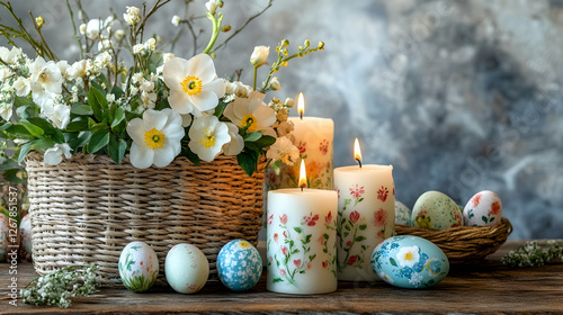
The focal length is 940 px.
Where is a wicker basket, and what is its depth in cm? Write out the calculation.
Pixel: (136, 209)
Edges: (33, 216), (260, 203)
Apparent size = sqrt((260 - 33)^2 + (216 - 203)^2) = 227 px
Actual size: about 22.8 cm
Depth = focal length * actual size / apparent size = 940 * 22.8 / 227 = 94.4 cm
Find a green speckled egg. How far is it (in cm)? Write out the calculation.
Pixel: (436, 212)
Edges: (412, 208), (462, 216)
Apparent size = sqrt((462 - 412)^2 + (216 - 208)^2) = 51 px
Actual size: about 5.8 cm
Depth = focal length * actual size / apparent size = 940 * 5.8 / 51 = 106.9 cm
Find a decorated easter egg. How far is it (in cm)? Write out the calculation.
Pixel: (410, 262)
Edges: (372, 257), (448, 268)
Apparent size = sqrt((448 - 372)^2 + (268 - 257)^2) = 77 px
Actual size: about 7.7 cm
Depth = focal length * actual size / apparent size = 940 * 7.7 / 77 = 94.0 cm
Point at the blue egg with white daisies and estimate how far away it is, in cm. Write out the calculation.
Pixel: (239, 266)
Edges: (237, 240), (242, 290)
Apparent size = sqrt((242 - 237)^2 + (290 - 240)^2) = 50 px
Actual size: about 5.0 cm
Depth = focal length * actual size / apparent size = 940 * 5.0 / 50 = 94.0 cm
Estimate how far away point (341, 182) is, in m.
1.005
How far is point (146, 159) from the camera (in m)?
0.901
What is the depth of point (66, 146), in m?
0.911
